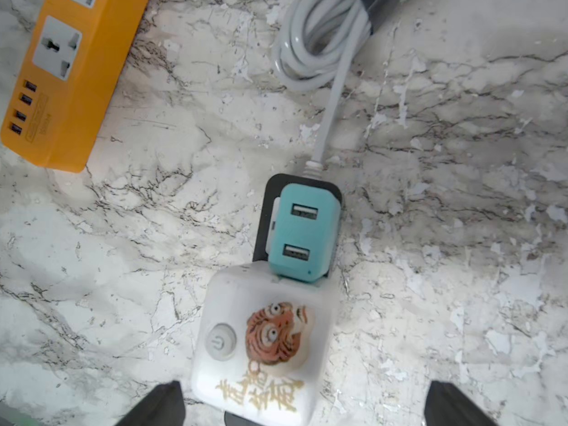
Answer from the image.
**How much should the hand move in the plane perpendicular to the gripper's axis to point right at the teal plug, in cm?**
0.6 centimeters to the right / 3.3 centimeters up

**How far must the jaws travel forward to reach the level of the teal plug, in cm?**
around 7.0 centimeters

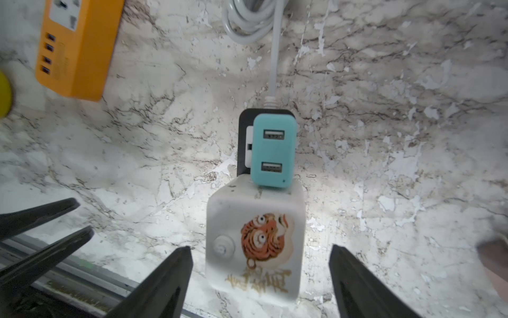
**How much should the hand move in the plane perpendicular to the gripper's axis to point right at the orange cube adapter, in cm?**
17.0 centimeters to the left / 11.9 centimeters up

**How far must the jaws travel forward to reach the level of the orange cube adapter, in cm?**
around 14.2 centimeters

